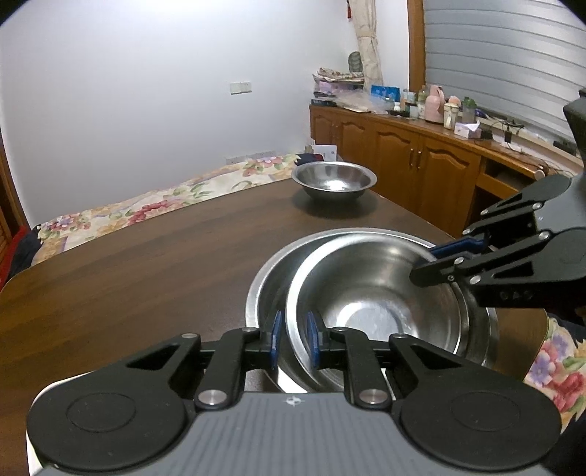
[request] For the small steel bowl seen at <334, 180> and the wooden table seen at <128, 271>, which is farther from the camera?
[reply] The small steel bowl
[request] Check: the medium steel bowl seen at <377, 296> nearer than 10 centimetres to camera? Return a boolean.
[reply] False
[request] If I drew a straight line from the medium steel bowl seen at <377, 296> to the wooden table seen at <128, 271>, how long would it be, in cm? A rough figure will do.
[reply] Around 29 centimetres
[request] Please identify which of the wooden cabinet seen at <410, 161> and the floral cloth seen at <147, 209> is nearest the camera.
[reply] The floral cloth
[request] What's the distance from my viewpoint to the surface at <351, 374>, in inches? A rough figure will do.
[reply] Around 3 inches
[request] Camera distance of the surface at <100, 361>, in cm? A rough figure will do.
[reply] Around 19 centimetres
